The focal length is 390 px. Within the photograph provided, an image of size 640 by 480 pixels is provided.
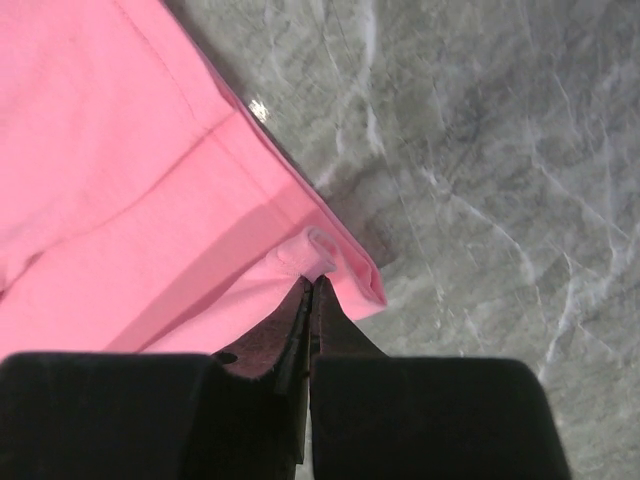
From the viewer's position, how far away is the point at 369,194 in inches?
7.52

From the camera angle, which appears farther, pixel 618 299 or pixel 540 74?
pixel 618 299

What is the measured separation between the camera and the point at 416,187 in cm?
18.7

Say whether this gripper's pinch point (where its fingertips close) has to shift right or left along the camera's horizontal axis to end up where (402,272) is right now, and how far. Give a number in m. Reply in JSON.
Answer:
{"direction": "right", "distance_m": 0.045}

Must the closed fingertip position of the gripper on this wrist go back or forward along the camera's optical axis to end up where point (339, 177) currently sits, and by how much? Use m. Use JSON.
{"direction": "forward", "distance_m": 0.040}

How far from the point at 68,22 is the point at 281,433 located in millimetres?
199

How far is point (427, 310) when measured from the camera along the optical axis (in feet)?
0.707

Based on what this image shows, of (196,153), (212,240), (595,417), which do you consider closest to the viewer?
(196,153)

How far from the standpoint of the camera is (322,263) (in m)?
0.156

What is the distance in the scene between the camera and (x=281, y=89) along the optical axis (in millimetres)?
175

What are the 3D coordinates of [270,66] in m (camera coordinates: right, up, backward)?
(-0.025, 0.075, -0.171)

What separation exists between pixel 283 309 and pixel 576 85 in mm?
151

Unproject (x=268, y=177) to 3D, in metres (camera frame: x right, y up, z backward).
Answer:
(-0.029, 0.029, -0.190)

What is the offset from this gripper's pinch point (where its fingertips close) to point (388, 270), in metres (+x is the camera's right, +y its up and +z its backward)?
(0.037, 0.001, -0.058)

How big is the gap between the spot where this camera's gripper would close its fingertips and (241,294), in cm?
7.1

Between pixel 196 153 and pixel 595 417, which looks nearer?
pixel 196 153

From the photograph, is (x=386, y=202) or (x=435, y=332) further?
(x=435, y=332)

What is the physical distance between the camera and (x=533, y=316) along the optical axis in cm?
21.0

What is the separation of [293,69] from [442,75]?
0.209 ft

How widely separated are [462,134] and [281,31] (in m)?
0.090

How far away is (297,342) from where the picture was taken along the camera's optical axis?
8.8cm

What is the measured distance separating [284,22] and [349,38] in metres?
0.028

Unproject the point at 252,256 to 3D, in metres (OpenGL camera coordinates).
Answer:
(-0.040, -0.010, -0.211)

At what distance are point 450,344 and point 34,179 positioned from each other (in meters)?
0.245

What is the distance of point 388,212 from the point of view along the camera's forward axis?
194mm

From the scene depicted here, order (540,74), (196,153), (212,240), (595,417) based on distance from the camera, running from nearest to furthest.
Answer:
(540,74) → (196,153) → (212,240) → (595,417)

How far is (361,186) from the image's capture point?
19.0 cm
